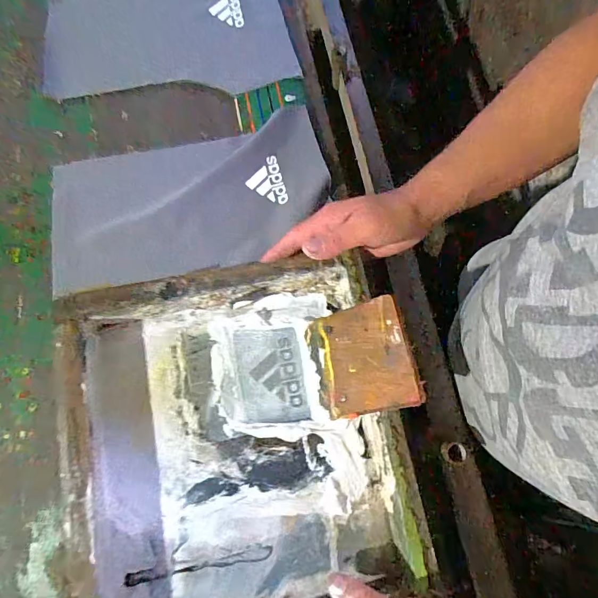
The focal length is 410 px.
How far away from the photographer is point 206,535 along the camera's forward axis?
379 millimetres

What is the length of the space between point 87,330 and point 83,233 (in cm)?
19.7

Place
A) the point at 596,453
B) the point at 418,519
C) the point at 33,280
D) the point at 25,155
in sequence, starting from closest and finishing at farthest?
the point at 596,453 → the point at 418,519 → the point at 33,280 → the point at 25,155

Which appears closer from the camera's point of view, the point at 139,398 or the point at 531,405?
the point at 531,405

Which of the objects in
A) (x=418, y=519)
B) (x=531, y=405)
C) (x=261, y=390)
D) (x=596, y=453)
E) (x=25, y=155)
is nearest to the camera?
(x=596, y=453)

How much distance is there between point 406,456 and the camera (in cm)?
38.2

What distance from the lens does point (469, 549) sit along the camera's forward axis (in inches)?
17.26

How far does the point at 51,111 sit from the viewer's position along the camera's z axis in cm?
59.0

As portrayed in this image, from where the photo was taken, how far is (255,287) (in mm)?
428

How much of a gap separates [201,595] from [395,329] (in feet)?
0.959

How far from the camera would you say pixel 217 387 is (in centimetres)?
42.3

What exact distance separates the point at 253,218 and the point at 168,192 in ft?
0.404

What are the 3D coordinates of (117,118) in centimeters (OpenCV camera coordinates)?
(-25.7, -25.5, 57.8)

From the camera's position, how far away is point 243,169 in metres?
0.556

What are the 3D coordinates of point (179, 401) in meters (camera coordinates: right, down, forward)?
(-0.120, 0.103, 0.412)

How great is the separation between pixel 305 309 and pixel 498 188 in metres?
0.232

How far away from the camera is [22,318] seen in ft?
1.672

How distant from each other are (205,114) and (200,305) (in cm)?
31.5

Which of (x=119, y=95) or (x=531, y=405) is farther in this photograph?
(x=119, y=95)

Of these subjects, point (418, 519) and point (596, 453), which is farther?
point (418, 519)

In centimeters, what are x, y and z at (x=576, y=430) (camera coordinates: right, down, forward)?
(20.4, 9.6, 30.0)

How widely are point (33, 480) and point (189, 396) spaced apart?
0.217 meters

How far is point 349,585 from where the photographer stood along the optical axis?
13.70 inches
